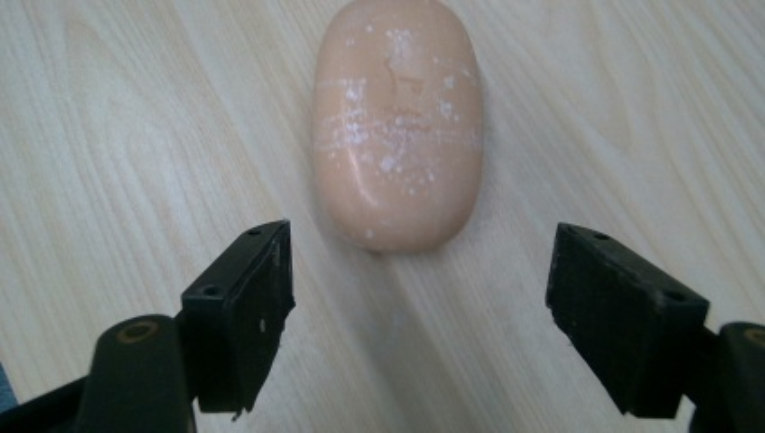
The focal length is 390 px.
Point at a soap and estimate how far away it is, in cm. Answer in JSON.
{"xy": [397, 83], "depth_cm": 12.6}
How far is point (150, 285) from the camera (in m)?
0.141
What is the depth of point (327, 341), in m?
0.142
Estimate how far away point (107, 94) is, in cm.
14.8
